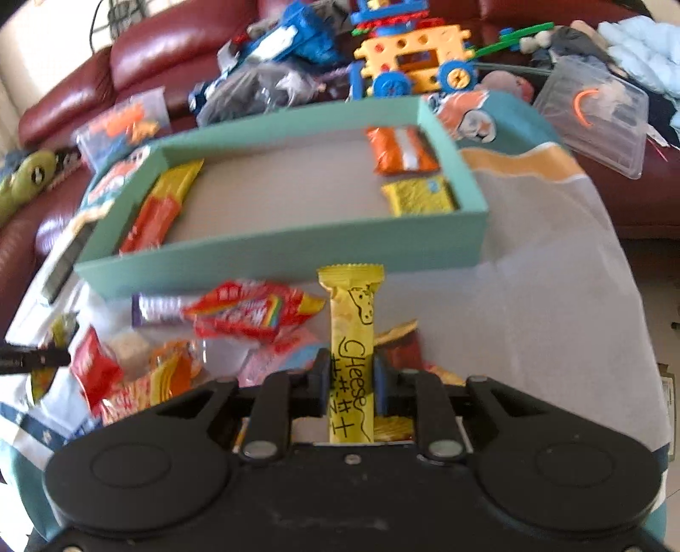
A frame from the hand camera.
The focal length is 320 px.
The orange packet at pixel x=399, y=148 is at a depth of 32 cm.
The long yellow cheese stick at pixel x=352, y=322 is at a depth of 13 cm.
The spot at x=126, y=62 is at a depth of 79 cm.
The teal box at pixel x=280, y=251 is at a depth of 22 cm.
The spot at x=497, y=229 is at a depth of 26 cm.
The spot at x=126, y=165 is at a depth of 49 cm.
